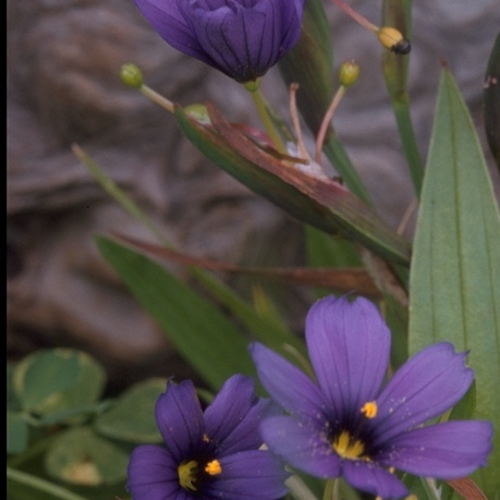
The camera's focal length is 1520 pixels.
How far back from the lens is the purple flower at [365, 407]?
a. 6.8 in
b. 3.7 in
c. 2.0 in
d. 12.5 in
a
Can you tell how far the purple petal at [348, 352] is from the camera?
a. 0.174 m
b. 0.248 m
a
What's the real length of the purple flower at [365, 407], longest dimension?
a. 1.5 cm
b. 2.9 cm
b
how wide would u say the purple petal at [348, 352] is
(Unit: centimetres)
0.9 cm
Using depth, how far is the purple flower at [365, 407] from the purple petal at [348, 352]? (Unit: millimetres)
7 mm
